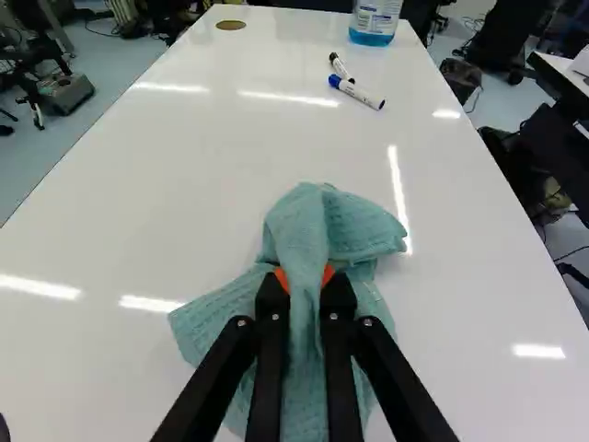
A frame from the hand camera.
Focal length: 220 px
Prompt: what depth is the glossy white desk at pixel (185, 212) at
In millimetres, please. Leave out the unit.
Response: 241

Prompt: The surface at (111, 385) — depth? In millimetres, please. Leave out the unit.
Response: 156

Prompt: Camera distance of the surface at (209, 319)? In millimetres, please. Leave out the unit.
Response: 157

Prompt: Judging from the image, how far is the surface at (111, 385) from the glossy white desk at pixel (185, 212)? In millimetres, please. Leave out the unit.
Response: 159

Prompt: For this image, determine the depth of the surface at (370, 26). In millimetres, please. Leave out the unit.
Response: 504

